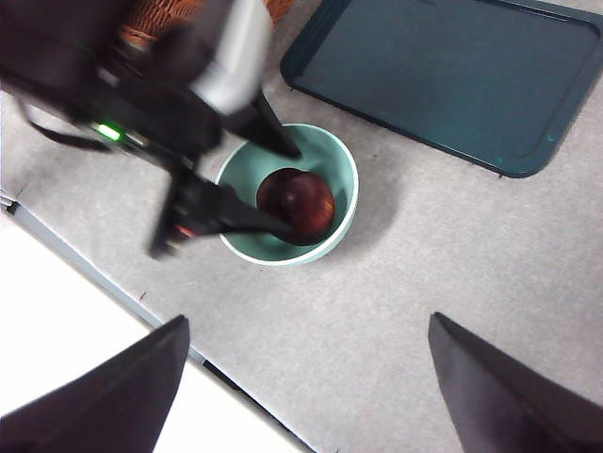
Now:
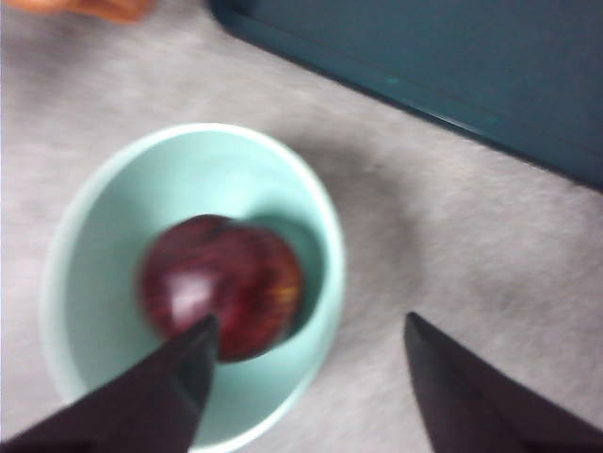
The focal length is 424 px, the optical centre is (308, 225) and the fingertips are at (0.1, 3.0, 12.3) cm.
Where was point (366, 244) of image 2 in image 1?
[368, 193]
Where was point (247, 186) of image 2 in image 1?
[304, 161]
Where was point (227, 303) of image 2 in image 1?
[302, 203]
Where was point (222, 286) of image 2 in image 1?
[300, 195]
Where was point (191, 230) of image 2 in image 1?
[283, 172]
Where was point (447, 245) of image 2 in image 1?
[410, 194]
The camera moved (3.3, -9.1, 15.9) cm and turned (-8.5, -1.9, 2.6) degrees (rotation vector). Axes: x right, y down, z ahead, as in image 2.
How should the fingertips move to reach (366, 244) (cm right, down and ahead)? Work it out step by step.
Match in image 1: (368, 193)
Lens distortion: small
With the camera's turn undone = (368, 193) rotated by (8.5, 1.9, -2.6) degrees = (381, 125)
Parallax in y = 125 - 244 = -119 px
Pixels from centre = 125 - 225 = -100 px
Depth = (focal length * move down - pixels from centre * move ahead) / parallax = (424 * (-9.1) - (-100) * 15.9) / (-119) = (-3858.4 - (-1590)) / (-119) = -2268.4 / (-119) = 19.1 cm
Right of the camera = (x - centre x) * depth / focal length = (366 - 308) * 19.1 / 424 = 2.6 cm
Down from the camera = (y - centre y) * depth / focal length = (244 - 225) * 19.1 / 424 = 0.9 cm
Offset = (right, down, depth) - fingertips = (2.6, 0.9, 19.1) - (0.1, 3.0, 12.3) = (2.5, -2.1, 6.8) cm
If I closed now, would that point be between the fingertips? no
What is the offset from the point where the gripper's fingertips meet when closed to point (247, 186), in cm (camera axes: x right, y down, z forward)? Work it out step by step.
Match in image 1: (304, 161)
Lens distortion: small
With the camera's turn undone = (304, 161) rotated by (8.5, 1.9, -2.6) degrees = (314, 95)
Parallax in y = 95 - 186 = -91 px
Pixels from centre = 95 - 225 = -130 px
Depth = (focal length * move down - pixels from centre * move ahead) / parallax = (424 * (-9.1) - (-130) * 15.9) / (-91) = (-3858.4 - (-2067)) / (-91) = -1791.4 / (-91) = 19.7 cm
Right of the camera = (x - centre x) * depth / focal length = (247 - 308) * 19.7 / 424 = -2.8 cm
Down from the camera = (y - centre y) * depth / focal length = (186 - 225) * 19.7 / 424 = -1.8 cm
Offset = (right, down, depth) - fingertips = (-2.8, -1.8, 19.7) - (0.1, 3.0, 12.3) = (-2.9, -4.8, 7.4) cm
If I closed now, would that point be between the fingertips? no
